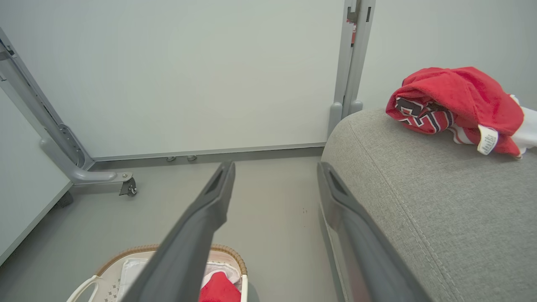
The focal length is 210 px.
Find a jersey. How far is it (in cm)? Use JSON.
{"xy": [452, 101], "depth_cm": 24.6}
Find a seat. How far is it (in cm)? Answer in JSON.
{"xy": [419, 196], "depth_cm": 24.6}
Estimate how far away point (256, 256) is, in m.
0.572
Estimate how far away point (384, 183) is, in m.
0.286
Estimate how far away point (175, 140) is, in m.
0.805
